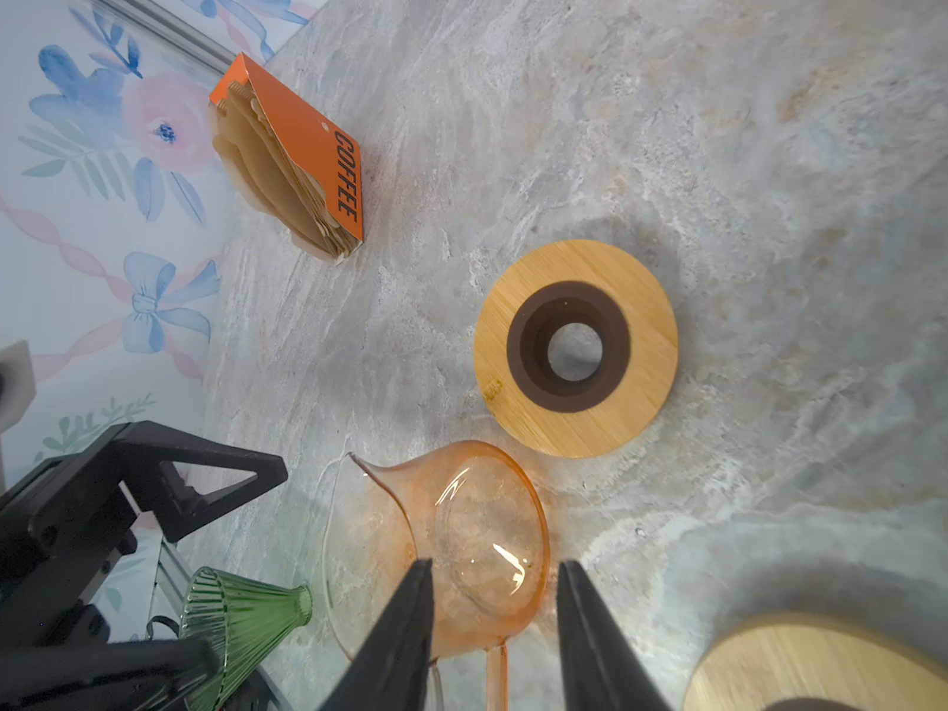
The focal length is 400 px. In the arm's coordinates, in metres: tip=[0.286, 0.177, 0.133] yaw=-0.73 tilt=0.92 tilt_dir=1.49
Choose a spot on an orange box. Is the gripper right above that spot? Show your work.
Orange box: pixel (321, 149)
Going straight down, the gripper lands at: (652, 514)
Gap right in the picture ≈ -0.245 m
Gap up in the picture ≈ 0.273 m
Picture right, in the arm's axes = (cos(yaw), sin(yaw)) = (cos(-0.73), sin(-0.73)) = (0.745, -0.667)
Picture up, in the arm's axes = (-sin(yaw), cos(yaw)) = (0.667, 0.745)
Move = gap right × picture right + gap up × picture up = -0.245 × (0.745, -0.667) + 0.273 × (0.667, 0.745) = (0.000, 0.367) m
Goal = tip + move = (0.286, 0.177) + (0.000, 0.367) = (0.286, 0.544) m
Distance to move = √(0.000² + 0.367²) = 0.367 m
Lined up (within 0.02 m)? 0.367 ≥ 0.02, so no
